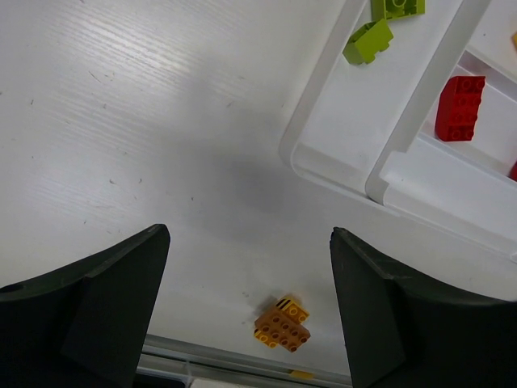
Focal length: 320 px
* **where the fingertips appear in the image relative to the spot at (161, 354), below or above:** Above.
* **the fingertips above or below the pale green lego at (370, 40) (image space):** Below.
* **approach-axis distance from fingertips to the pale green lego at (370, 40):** 0.192 m.
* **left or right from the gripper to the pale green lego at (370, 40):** Right.
